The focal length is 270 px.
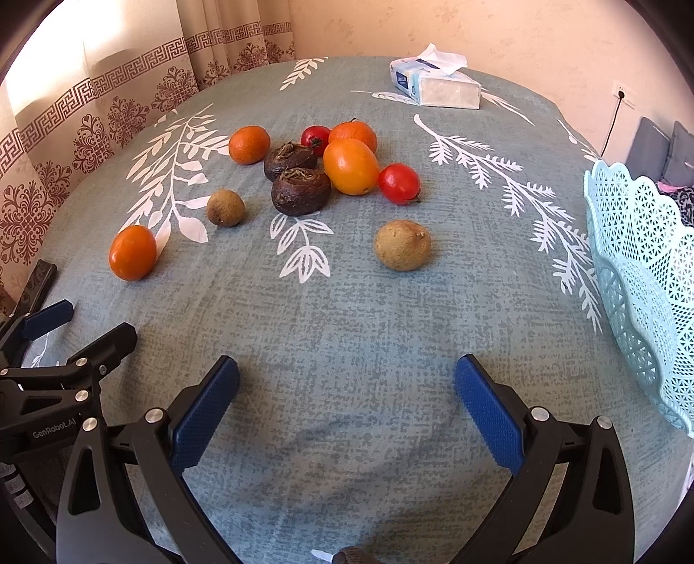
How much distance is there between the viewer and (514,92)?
0.32 meters

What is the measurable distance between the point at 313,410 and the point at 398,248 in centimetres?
8.1

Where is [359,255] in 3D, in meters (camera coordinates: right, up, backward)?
(0.008, 0.016, -0.146)

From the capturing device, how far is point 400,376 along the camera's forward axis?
106mm

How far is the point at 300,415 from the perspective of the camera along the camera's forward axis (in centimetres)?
9.8

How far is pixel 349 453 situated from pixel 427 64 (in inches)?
16.65

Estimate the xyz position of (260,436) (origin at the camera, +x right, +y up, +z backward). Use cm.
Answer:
(-3.4, -6.2, -9.2)

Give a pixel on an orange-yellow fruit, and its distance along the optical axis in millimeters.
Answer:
(351, 166), 157 millimeters

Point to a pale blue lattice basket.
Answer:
(642, 277)

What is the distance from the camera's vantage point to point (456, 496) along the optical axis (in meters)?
0.07

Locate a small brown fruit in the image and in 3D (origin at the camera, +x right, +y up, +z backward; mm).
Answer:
(225,208), at (-75, 49, -154)

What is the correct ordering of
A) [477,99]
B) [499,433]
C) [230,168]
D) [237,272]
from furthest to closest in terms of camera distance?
[477,99], [230,168], [237,272], [499,433]

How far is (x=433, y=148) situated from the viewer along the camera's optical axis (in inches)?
8.18

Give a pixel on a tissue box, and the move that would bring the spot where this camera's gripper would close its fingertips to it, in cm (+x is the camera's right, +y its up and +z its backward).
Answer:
(435, 82), offset (11.1, 28.3, -11.4)

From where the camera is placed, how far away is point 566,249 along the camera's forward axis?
0.14 m

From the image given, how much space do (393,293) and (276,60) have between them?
115.3 centimetres

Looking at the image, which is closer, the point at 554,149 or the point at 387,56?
the point at 554,149

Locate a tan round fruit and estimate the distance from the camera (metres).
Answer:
(402,245), 0.123 metres

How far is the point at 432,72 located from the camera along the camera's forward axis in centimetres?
23.8

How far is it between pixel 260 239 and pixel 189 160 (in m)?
0.18

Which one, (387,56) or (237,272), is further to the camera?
(387,56)

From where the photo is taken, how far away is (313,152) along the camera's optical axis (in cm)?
18.6
